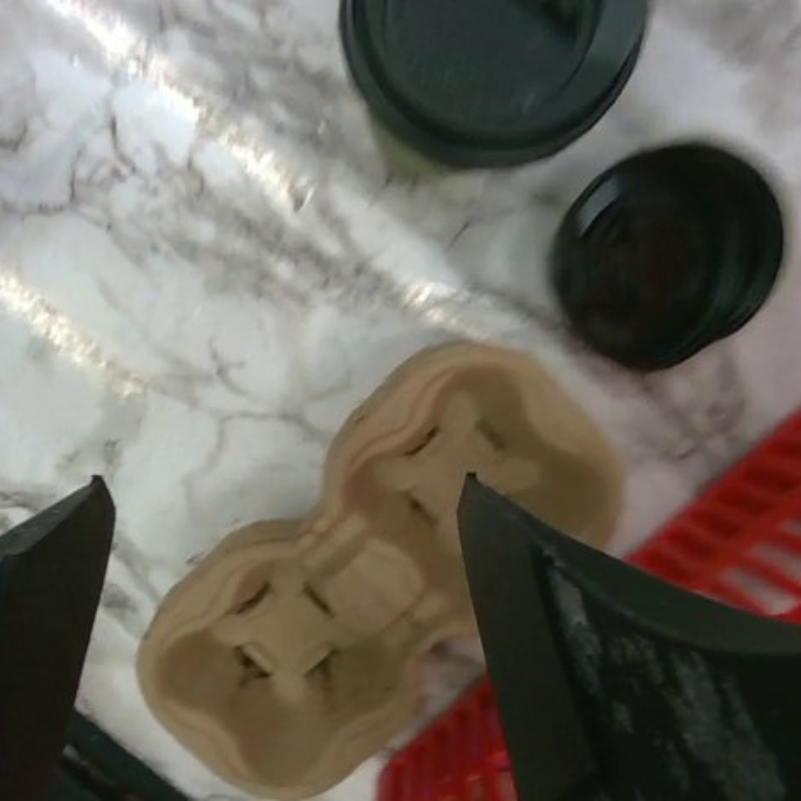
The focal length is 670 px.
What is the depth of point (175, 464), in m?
0.332
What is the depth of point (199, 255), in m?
0.314
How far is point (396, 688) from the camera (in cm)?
28.1
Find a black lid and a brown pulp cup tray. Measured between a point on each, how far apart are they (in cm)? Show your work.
Black lid: pixel (486, 84), depth ≈ 19.0 cm
Brown pulp cup tray: pixel (279, 657), depth ≈ 31.7 cm
Offset across the image ≈ 22.1 cm
Depth offset = 31.7 - 19.0 = 12.7 cm
Distance = √(offset across the image² + depth offset²) = √(22.1² + 12.7²) = 25.5 cm
